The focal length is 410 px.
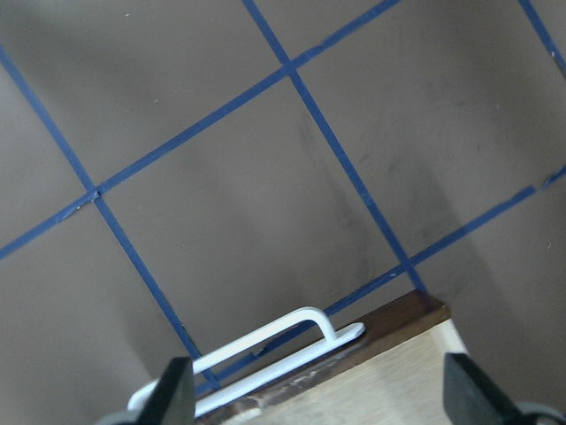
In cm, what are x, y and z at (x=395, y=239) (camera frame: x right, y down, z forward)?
(11.5, 3.1, 43.6)

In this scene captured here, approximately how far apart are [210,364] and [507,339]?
32.8cm

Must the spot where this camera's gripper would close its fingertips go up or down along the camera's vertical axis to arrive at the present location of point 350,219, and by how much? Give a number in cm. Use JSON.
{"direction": "up", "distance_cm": 5.0}

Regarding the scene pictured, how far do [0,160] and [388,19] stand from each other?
43.6 cm

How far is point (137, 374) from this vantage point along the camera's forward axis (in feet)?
1.477

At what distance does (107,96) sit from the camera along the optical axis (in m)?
0.429

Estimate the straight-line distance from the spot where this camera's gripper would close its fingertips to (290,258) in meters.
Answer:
0.280

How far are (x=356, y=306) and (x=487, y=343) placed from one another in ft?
0.487

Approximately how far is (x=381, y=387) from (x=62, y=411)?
364mm

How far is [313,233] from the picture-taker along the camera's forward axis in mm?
437

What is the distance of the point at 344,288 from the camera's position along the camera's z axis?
17.36 inches

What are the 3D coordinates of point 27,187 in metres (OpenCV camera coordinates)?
(-0.279, -0.024, 0.437)

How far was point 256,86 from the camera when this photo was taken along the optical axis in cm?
42.7

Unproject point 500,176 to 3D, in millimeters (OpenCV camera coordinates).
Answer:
(224, -35, 431)

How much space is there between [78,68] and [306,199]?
276 millimetres

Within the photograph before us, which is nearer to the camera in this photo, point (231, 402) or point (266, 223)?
point (231, 402)

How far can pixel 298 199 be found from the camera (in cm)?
43.5

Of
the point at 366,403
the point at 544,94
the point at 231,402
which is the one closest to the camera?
the point at 231,402

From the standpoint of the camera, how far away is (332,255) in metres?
0.438

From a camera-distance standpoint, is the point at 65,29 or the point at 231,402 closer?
the point at 231,402

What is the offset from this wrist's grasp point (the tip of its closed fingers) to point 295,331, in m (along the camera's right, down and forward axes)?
(-0.002, 0.072, 0.286)

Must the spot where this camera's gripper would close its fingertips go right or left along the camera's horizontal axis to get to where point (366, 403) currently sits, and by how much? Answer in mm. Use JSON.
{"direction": "right", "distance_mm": 51}

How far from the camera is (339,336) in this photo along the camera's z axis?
0.299 meters

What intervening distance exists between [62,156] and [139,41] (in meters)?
0.146

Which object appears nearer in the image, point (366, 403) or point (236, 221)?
point (366, 403)

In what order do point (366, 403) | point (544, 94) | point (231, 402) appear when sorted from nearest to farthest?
1. point (231, 402)
2. point (366, 403)
3. point (544, 94)

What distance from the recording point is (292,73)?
0.425m
